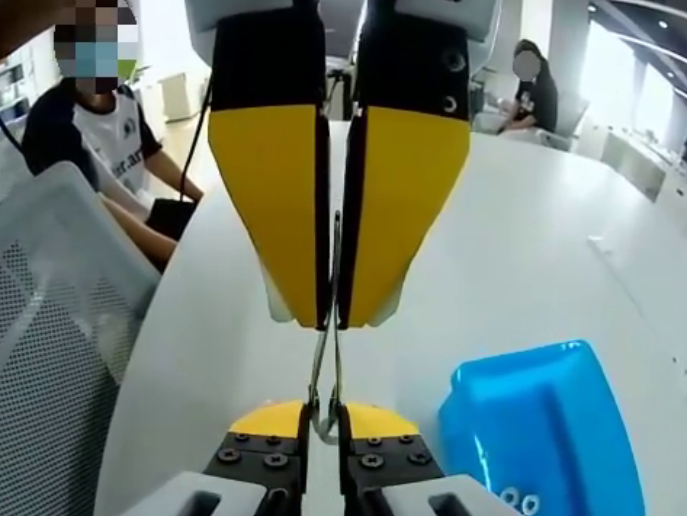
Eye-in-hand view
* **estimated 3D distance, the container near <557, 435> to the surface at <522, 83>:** 96.1 in.
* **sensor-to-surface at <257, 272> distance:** 11.2 in.
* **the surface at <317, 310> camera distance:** 2.6 in.
